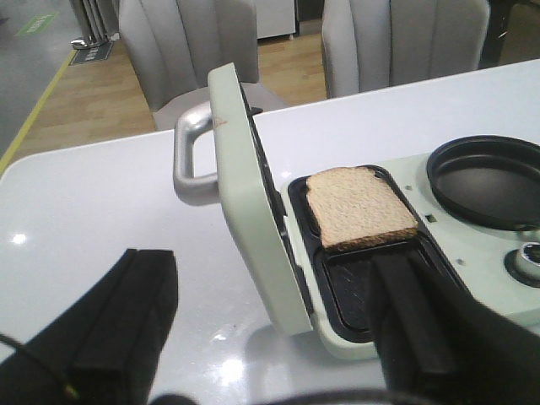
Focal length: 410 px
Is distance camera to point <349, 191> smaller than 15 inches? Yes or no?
No
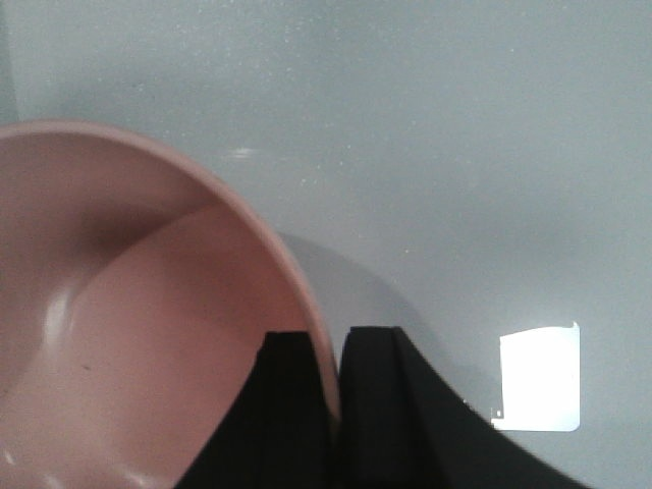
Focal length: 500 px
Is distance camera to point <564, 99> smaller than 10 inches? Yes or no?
Yes
